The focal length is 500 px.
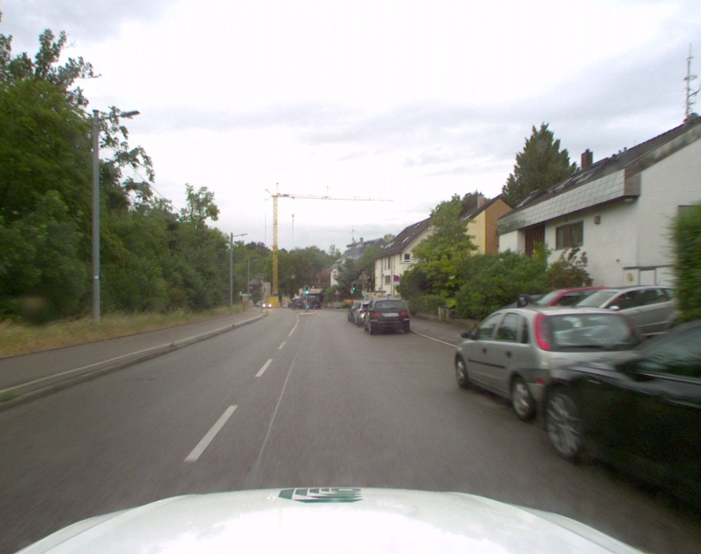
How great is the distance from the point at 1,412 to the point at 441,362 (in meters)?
9.07

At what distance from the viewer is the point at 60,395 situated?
8218 mm

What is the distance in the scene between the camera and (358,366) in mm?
11633

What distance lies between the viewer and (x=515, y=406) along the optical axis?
21.8 ft

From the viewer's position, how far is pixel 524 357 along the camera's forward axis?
641 cm

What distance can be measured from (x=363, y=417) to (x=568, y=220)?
2314 cm

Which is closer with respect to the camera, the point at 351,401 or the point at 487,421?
the point at 487,421

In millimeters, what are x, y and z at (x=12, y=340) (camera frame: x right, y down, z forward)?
(-9476, 1752, 13268)

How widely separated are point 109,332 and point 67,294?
106 inches

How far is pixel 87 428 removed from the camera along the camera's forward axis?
5945mm

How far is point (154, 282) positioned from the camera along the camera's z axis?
29.4 m

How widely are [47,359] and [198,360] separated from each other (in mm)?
3744

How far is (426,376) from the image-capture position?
33.1 feet

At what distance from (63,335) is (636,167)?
2189 cm

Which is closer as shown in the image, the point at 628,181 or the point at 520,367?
the point at 520,367

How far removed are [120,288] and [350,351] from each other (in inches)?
698

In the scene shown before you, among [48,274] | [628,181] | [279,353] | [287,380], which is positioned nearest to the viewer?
[287,380]

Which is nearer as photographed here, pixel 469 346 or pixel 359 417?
pixel 359 417

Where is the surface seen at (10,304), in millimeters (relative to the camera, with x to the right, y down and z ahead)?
(-12371, 1005, 17218)

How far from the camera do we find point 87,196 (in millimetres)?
21598

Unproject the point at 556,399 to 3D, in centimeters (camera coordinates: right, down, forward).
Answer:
(198, 118, 502)

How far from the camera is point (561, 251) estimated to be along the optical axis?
27.3 metres

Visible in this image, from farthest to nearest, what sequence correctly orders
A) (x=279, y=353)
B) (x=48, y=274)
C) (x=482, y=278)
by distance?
1. (x=482, y=278)
2. (x=48, y=274)
3. (x=279, y=353)
